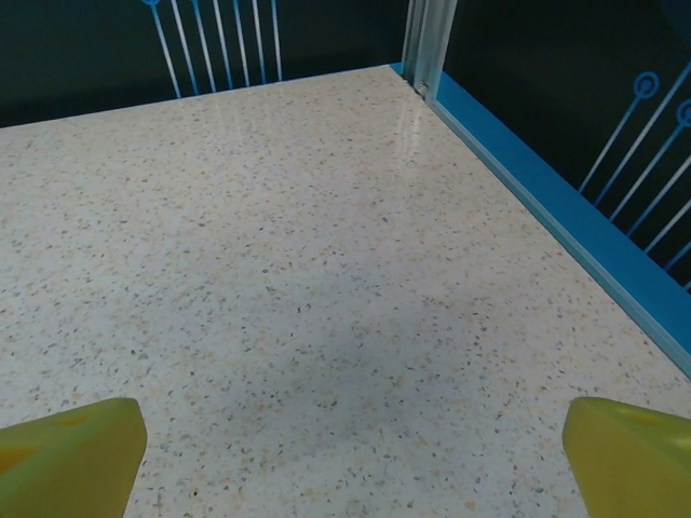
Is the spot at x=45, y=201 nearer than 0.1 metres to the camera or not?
No

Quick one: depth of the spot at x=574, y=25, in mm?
Estimated at 329 millimetres.

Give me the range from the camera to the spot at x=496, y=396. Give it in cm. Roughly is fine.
Its depth is about 24 centimetres.

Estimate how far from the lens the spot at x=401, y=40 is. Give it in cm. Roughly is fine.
About 49 centimetres from the camera.

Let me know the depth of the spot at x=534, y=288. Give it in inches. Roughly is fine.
Close to 11 inches.

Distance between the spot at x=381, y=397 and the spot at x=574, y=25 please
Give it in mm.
approx 321 millimetres

